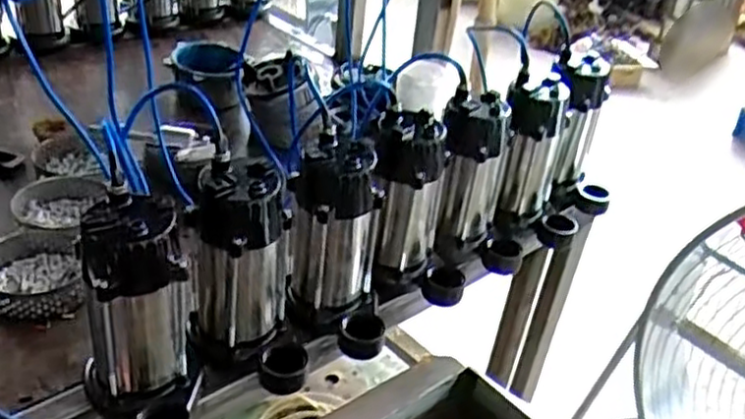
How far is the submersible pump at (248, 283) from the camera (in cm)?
82.6
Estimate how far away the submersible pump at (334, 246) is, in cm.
89.1
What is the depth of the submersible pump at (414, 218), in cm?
99.0
